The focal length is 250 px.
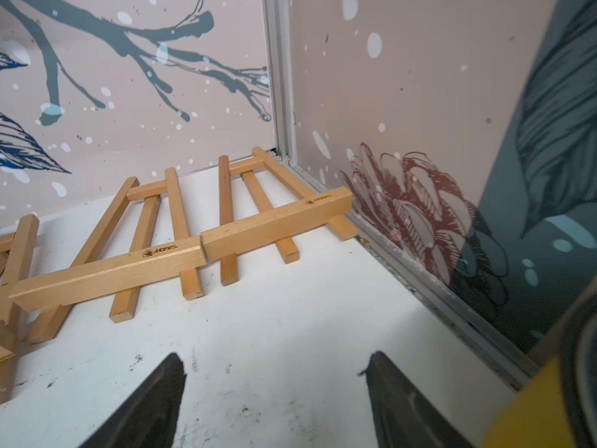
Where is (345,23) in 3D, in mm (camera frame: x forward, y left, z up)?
(314, -56, 231)

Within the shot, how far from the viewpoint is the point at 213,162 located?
0.553m

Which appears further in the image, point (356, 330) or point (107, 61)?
point (107, 61)

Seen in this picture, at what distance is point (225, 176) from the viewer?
417 mm

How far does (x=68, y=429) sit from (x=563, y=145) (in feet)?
1.348

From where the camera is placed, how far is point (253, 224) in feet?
0.950

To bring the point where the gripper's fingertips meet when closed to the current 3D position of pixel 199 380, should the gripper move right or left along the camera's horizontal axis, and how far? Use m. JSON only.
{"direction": "left", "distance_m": 0.077}

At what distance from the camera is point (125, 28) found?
1.244 feet

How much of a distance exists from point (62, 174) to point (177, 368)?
0.537 m

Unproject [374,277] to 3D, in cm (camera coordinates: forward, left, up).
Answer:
(28.8, -8.2, -5.5)

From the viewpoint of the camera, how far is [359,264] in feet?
0.991

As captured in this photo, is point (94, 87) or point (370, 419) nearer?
point (370, 419)

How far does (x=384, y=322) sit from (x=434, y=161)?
0.529 ft

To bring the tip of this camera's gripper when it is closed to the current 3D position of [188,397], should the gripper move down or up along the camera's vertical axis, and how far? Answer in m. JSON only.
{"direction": "down", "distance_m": 0.083}

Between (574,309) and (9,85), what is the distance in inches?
28.42

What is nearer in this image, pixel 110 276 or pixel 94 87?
pixel 110 276

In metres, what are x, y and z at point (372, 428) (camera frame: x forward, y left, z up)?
(0.188, -0.052, -0.137)

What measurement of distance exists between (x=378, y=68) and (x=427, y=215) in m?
0.168

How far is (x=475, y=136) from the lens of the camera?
0.232 metres

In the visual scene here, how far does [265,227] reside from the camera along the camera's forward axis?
295 mm

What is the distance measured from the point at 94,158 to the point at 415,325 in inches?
22.29

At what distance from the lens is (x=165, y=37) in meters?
0.409

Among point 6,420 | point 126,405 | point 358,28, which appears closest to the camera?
point 126,405

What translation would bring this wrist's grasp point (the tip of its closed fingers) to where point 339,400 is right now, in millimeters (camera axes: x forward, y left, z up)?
(105, -39, -78)

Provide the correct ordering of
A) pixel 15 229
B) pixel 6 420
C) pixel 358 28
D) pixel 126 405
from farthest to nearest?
pixel 15 229
pixel 358 28
pixel 6 420
pixel 126 405

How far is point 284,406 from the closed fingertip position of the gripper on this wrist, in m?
0.131

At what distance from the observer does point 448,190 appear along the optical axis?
0.903 feet
